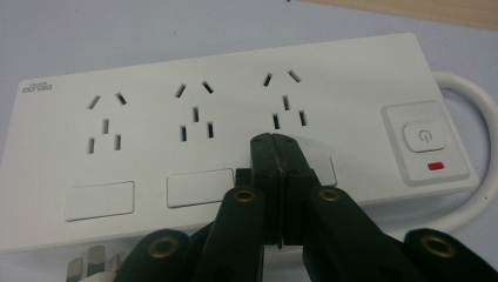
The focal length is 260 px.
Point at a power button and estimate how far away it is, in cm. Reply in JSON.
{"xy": [424, 133], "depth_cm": 11.5}
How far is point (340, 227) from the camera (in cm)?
6.0
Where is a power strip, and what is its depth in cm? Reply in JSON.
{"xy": [127, 148], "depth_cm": 11.9}
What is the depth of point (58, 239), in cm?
10.6
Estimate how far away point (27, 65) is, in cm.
16.8
